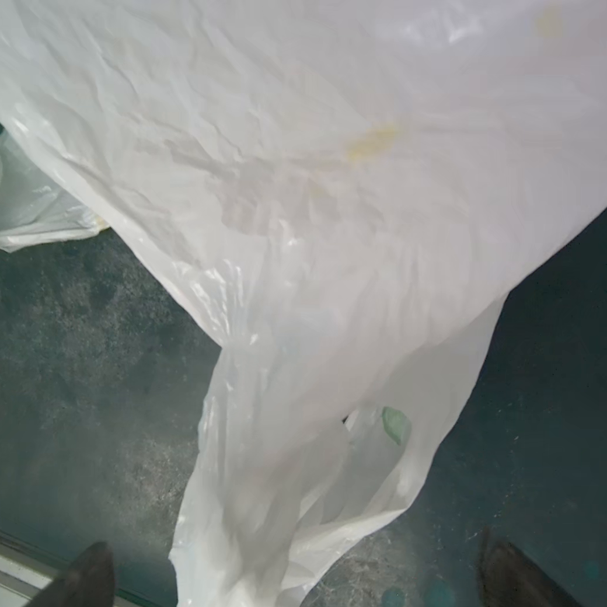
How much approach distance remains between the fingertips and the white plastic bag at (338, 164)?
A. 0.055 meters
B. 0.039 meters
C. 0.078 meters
C.
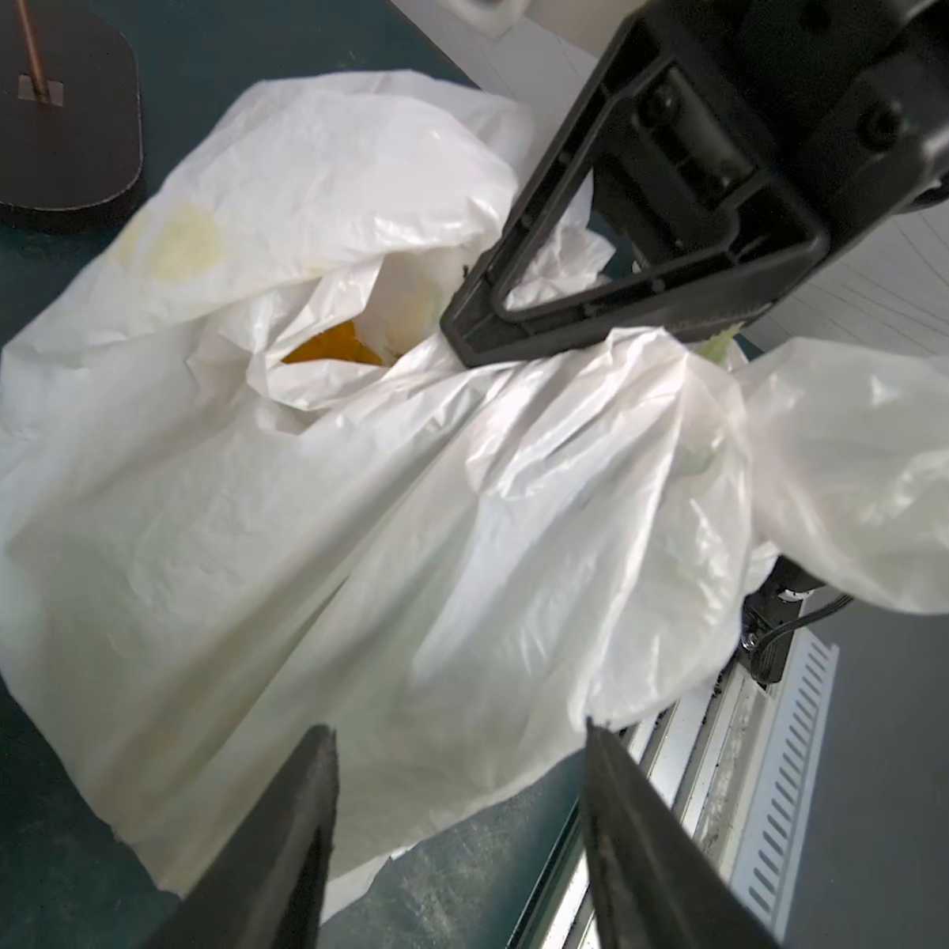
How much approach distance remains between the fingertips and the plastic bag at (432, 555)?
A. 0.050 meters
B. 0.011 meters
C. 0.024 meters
C.
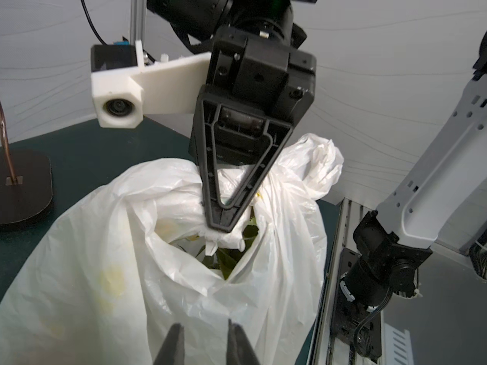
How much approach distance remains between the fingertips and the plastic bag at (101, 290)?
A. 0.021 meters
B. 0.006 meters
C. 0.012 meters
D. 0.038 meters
D.
